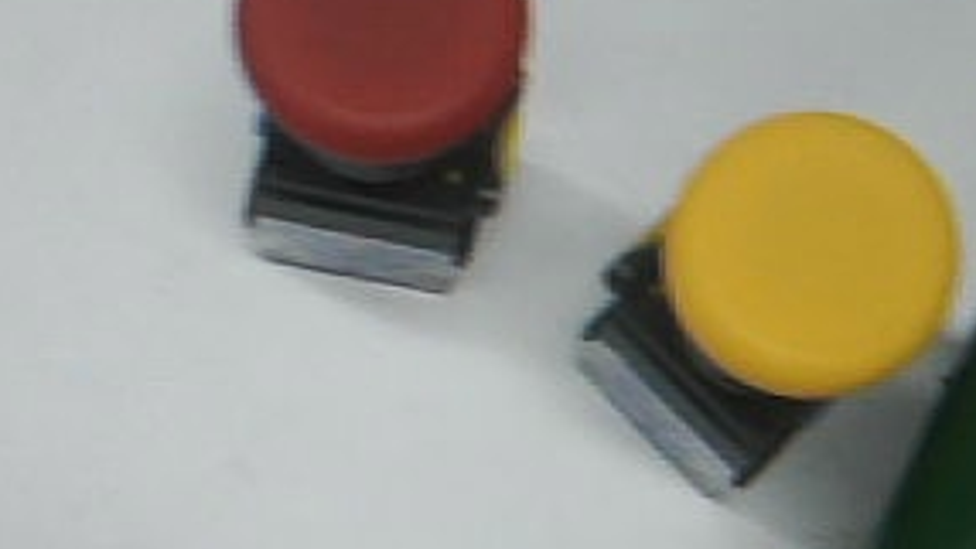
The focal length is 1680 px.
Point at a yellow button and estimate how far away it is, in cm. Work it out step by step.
Location: (813, 240)
Edges: (663, 255), (957, 255)
Span in pixels = 957 - 663 = 294 px
Physical span ≈ 3.8 cm
Distance = focal length × physical span / span in pixels = 1680 × 3.8 / 294 = 21.7 cm
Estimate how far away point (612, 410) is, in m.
0.289
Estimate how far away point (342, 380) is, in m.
0.285
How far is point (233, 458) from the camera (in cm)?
28.1
